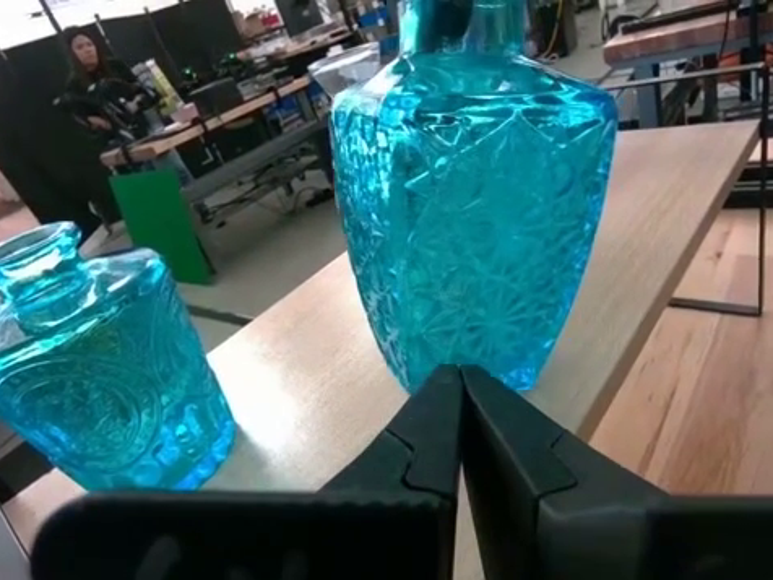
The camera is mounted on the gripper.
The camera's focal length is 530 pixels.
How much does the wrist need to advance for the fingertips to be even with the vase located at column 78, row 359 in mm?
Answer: 41 millimetres.
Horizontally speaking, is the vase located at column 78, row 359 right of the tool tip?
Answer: No.
